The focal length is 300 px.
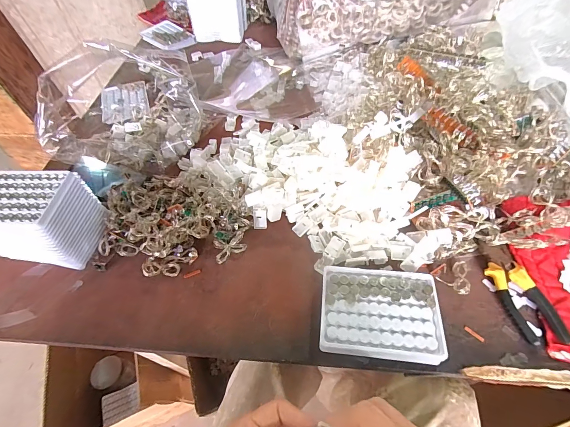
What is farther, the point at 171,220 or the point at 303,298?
the point at 171,220

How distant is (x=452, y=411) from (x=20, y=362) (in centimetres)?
132.9

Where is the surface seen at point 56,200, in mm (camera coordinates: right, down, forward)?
(-284, -16, 370)

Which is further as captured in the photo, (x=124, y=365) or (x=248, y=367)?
(x=124, y=365)

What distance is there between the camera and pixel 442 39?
531 mm

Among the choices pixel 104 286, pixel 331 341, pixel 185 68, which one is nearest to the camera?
pixel 331 341

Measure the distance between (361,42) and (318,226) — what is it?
42.5cm

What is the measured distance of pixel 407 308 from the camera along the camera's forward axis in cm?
33.9

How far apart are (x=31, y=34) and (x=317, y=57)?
955mm

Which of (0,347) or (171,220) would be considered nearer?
(171,220)

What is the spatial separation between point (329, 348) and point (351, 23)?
56.9cm

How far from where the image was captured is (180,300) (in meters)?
0.383

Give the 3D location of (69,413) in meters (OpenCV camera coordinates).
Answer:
(-0.587, 0.546, 0.811)

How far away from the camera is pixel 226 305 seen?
0.377 meters

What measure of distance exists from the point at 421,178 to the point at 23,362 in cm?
137.2

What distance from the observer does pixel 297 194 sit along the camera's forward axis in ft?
1.422

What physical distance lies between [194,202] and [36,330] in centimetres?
25.0

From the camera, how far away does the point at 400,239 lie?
0.409 metres

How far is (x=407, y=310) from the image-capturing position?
338 millimetres

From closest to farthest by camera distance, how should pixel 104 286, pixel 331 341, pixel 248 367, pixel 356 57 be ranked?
pixel 331 341 → pixel 104 286 → pixel 248 367 → pixel 356 57

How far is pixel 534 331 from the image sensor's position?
342 mm

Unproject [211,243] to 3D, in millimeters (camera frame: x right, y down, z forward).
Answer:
(-106, 43, 428)

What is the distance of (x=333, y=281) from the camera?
1.177ft
